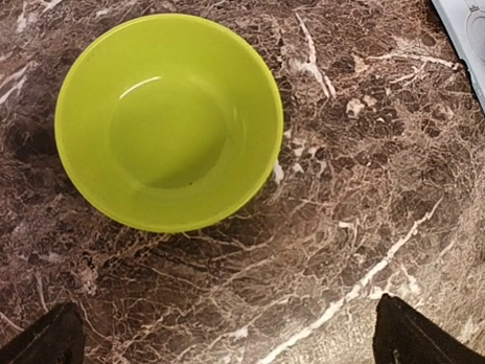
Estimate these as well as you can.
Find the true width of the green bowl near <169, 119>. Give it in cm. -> Just about 11.2 cm.
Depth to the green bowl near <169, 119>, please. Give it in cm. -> Close to 20.9 cm.
